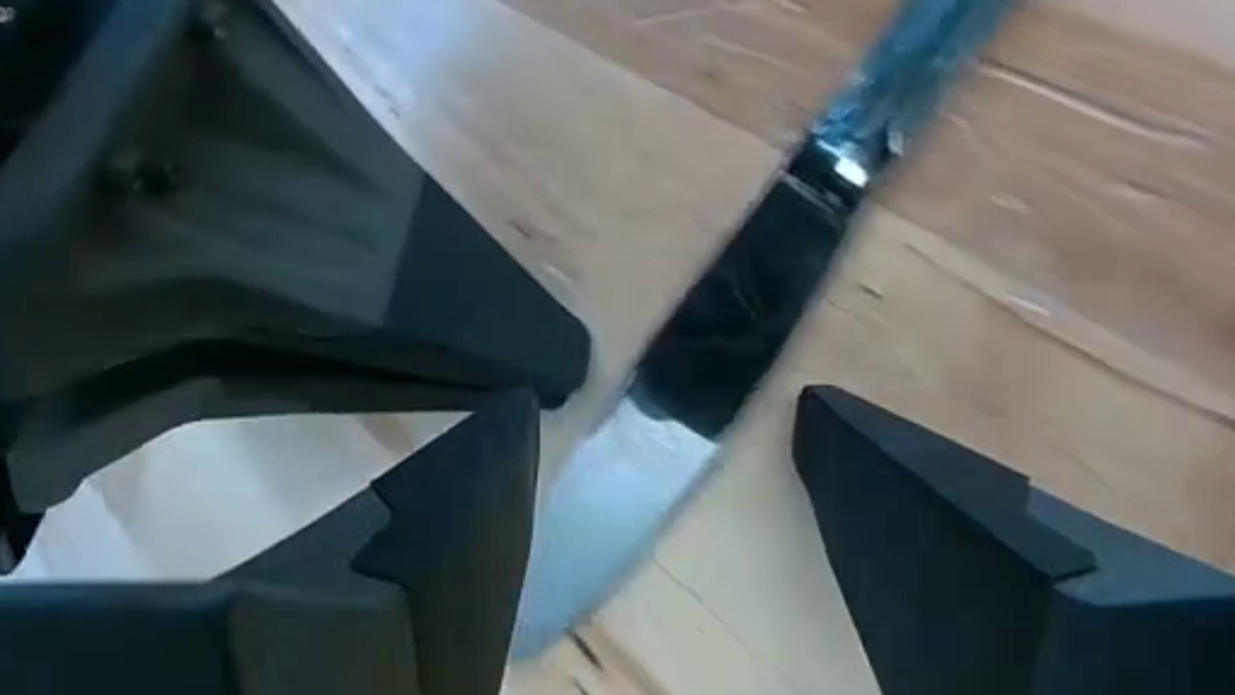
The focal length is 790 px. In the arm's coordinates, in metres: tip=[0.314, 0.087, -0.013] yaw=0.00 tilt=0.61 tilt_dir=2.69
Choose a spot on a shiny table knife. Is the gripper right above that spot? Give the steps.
Shiny table knife: at (638, 468)
Where the gripper would land: (701, 418)
Gap right in the picture ~ -0.010 m
Gap up in the picture ~ -0.009 m
Picture right, in the arm's axes = (cos(yaw), sin(yaw)) = (cos(0.00), sin(0.00)) = (1.000, 0.000)
Picture up, in the arm's axes = (-sin(yaw), cos(yaw)) = (0.000, 1.000)
Move = gap right * picture right + gap up * picture up = -0.010 * (1.000, 0.000) + (-0.009) * (0.000, 1.000) = (-0.010, -0.009) m
Goal = tip + move = (0.314, 0.087) + (-0.010, -0.009) = (0.304, 0.078) m
Distance to move = sqrt((-0.010)**2 + (-0.009)**2) = 0.013 m
Lined up (within 0.02 m)? 0.013 < 0.02, so yes
